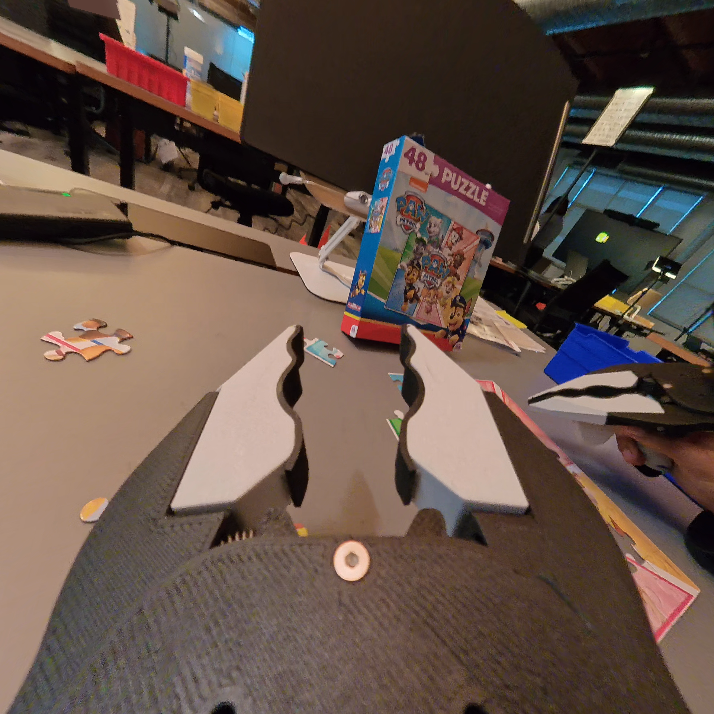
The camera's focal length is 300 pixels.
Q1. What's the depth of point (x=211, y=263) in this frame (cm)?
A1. 38.0 centimetres

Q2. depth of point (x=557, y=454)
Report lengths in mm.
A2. 344 millimetres

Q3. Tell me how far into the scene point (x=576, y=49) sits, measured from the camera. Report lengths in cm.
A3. 374.9 centimetres

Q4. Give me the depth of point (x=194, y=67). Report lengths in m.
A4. 1.525 metres

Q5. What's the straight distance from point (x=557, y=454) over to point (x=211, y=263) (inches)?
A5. 18.8 inches

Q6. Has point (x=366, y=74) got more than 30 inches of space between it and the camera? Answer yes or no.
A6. no

